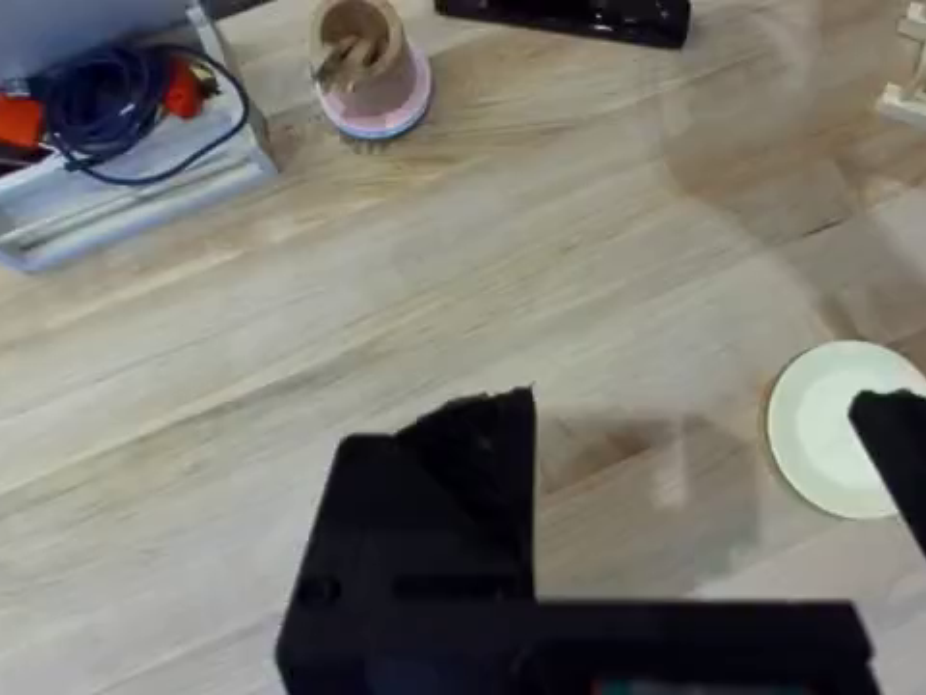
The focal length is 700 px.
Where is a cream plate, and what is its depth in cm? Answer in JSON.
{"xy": [826, 429], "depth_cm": 45.7}
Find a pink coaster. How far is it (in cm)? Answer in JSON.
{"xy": [384, 118], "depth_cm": 48.2}
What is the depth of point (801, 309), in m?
0.477
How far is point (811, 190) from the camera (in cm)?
49.4
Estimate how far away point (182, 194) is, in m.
0.479
